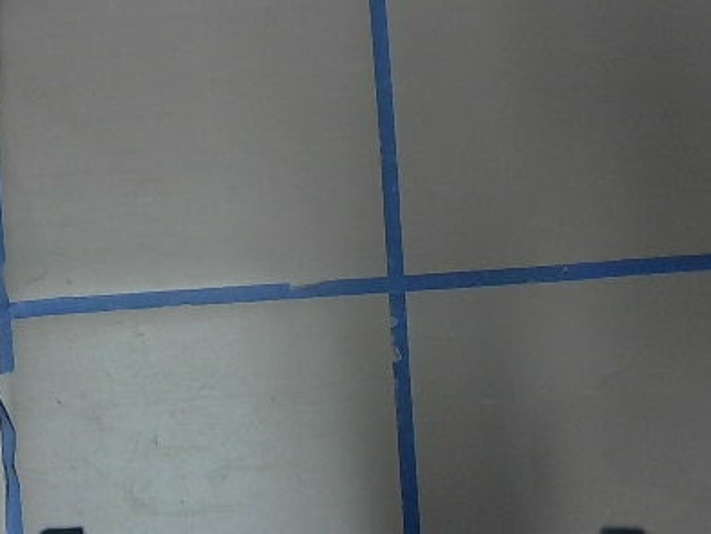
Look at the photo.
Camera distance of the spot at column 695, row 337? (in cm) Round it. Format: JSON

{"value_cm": 52}

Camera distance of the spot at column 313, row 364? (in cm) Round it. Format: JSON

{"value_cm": 51}

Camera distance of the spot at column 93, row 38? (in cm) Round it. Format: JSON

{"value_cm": 49}

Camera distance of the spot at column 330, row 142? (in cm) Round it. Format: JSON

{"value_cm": 50}

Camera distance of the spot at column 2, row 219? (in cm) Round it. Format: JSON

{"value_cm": 49}

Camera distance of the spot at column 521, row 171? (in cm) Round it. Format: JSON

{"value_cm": 51}

